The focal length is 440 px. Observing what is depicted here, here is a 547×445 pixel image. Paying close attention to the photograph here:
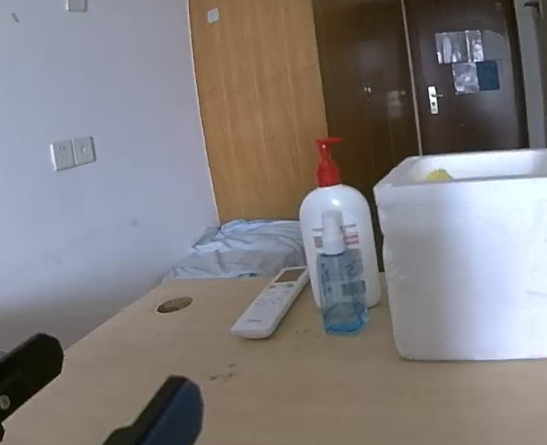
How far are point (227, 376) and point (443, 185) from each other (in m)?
0.27

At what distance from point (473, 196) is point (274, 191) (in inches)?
63.35

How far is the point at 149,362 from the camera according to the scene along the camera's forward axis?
48.0 centimetres

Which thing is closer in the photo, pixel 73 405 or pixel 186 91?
pixel 73 405

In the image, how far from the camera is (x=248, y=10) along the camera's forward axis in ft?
5.70

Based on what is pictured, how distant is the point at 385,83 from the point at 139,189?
6.087 ft

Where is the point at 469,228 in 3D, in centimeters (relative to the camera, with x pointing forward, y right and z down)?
(31.2, 14.8, 0.3)

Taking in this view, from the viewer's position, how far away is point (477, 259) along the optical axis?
0.32 meters

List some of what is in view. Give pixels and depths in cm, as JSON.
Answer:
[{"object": "small blue spray bottle", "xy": [342, 285], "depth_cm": 44.2}, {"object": "remote", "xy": [272, 310], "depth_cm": 50.6}, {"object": "white foam box", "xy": [487, 258], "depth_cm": 31.1}, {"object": "white pump bottle", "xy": [356, 212], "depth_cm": 46.7}]

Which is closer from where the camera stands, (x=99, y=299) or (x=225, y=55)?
(x=99, y=299)

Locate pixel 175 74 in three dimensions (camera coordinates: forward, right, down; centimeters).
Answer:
(179.7, -44.5, -63.0)

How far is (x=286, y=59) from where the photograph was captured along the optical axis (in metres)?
1.72

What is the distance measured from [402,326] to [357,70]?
202.0cm

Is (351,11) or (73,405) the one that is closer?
(73,405)

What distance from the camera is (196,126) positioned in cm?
193.4

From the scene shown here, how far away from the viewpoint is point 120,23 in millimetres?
1491

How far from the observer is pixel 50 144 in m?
1.25

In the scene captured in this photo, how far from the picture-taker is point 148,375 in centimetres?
45.1
